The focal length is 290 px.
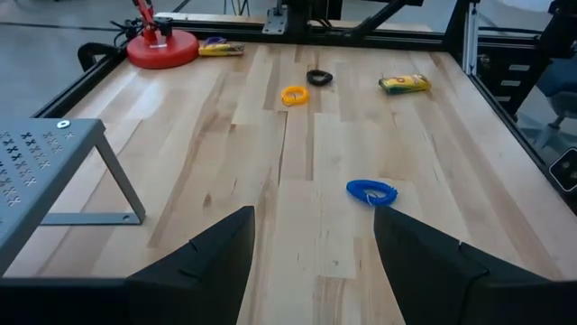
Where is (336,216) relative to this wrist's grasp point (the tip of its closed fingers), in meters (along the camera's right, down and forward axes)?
(0.043, 0.040, 0.229)

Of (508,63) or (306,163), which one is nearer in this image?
(306,163)

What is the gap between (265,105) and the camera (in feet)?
1.64

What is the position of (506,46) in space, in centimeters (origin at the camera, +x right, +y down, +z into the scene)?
(49.4, -27.2, 66.2)

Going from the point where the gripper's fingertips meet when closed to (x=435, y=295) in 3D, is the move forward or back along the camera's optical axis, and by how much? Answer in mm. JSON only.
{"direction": "back", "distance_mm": 38}

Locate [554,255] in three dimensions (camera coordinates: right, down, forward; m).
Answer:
(0.279, 0.096, 0.305)

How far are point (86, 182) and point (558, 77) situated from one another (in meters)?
1.72

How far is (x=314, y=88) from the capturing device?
1.789 feet

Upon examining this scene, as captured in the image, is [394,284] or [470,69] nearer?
[394,284]

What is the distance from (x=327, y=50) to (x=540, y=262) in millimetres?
548

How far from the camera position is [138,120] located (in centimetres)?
46.0

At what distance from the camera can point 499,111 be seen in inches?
19.86

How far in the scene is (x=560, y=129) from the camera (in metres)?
1.52

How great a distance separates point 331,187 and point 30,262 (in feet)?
1.08

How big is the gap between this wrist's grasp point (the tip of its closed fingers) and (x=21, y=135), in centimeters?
24.3

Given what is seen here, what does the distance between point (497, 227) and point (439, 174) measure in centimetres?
9.1

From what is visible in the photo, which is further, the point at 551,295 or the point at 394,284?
the point at 394,284

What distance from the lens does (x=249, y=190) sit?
36.2 centimetres

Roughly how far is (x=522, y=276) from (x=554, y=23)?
86.2cm

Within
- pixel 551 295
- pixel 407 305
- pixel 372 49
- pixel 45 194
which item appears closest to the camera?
pixel 551 295

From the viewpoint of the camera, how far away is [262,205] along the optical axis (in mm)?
346

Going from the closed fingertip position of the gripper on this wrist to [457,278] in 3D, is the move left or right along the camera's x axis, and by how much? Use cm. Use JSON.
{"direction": "right", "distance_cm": 2.6}

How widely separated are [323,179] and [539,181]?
0.29 m

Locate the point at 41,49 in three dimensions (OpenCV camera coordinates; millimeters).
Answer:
(-2193, -1021, 2544)

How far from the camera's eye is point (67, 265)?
285 mm

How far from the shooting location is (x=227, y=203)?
0.35m

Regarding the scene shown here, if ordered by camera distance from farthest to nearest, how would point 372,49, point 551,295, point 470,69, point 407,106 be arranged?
point 372,49 → point 470,69 → point 407,106 → point 551,295
